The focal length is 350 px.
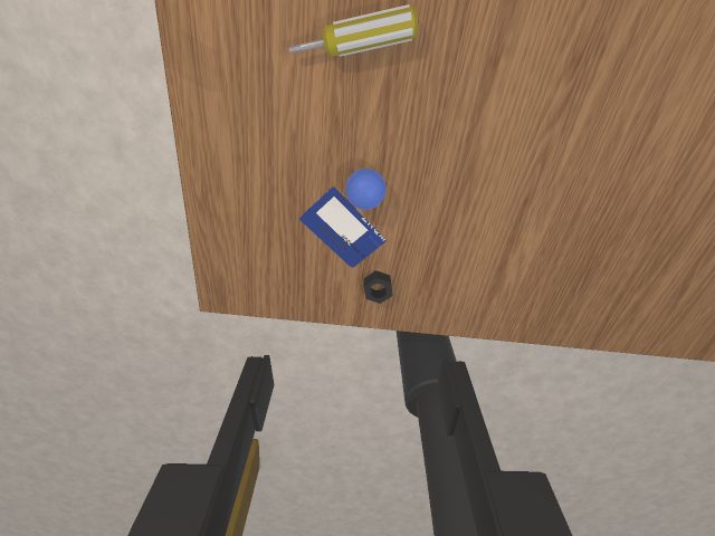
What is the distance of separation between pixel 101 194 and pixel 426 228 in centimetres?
125.6

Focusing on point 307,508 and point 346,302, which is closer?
point 346,302

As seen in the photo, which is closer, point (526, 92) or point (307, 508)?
point (526, 92)

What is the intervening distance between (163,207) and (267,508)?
204.4 centimetres

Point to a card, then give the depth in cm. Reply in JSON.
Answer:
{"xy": [342, 228], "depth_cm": 38.6}

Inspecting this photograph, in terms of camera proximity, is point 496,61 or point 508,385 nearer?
point 496,61

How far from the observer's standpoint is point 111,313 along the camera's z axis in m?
1.44

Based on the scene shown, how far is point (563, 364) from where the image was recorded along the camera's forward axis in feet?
5.11

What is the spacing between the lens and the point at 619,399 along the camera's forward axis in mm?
1668

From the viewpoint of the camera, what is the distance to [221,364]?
158.6 cm

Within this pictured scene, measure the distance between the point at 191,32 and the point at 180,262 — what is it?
1.16m

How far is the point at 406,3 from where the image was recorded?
0.28m

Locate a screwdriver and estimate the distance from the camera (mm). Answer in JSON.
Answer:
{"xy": [366, 32], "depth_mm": 276}

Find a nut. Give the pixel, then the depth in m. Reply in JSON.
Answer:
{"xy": [374, 293], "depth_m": 0.422}

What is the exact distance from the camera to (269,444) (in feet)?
6.21

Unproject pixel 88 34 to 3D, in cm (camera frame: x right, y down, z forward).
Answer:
(-73.4, -63.9, 95.1)

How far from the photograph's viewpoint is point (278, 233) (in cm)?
39.1

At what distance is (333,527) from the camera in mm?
2357

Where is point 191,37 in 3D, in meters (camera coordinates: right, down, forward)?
(-0.142, -0.198, 0.298)

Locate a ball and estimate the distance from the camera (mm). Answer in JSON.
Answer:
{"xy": [365, 189], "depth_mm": 324}

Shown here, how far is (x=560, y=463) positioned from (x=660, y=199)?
2.13 metres
